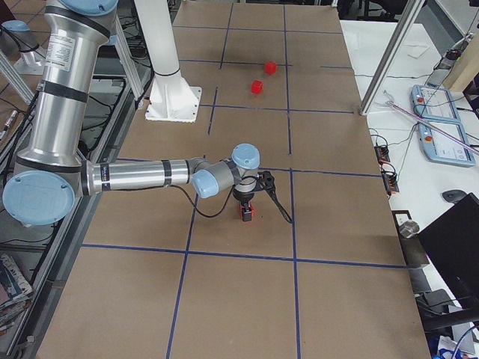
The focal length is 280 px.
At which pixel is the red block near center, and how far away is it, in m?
(257, 86), 1.518 m
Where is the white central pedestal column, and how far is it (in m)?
(171, 99), 1.376 m
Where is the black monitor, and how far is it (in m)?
(451, 243), 0.859 m
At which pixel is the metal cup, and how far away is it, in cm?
(408, 229), 108.5 cm
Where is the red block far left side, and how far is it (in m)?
(270, 66), 1.621 m
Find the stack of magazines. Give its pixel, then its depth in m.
(16, 292), 1.523 m
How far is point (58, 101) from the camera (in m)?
0.541
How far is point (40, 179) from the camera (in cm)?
52.8
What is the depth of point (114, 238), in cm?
105.5
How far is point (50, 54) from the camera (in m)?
0.535
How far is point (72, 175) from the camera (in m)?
0.578
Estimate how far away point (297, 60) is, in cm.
172.5
